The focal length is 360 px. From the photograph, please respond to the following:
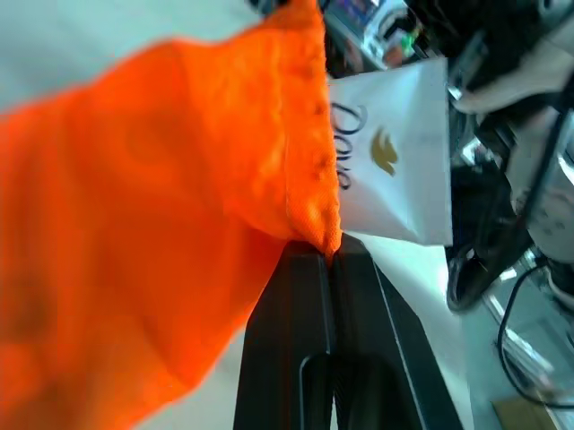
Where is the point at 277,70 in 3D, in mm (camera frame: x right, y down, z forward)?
(-2, -40, 95)

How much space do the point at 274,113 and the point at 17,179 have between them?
121 mm

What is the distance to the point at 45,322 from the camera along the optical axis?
134 mm

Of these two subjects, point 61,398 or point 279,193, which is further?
point 61,398

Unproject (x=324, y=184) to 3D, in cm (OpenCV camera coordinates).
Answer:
(0.8, -0.7, 8.1)

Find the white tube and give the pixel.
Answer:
(395, 160)

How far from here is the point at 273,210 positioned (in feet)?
0.286

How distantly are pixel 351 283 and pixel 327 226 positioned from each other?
0.049 feet

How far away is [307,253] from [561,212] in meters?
0.231

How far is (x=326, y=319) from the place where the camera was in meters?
0.063

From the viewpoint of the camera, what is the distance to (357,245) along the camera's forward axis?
7.6 cm

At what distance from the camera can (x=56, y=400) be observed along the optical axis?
12.4 cm

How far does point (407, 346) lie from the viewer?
6.1 centimetres

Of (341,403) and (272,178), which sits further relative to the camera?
(272,178)

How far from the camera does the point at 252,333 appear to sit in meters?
0.062

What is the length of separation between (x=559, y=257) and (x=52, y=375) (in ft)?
0.996

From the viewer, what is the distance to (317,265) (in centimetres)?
7.2

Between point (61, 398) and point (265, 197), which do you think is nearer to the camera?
point (265, 197)
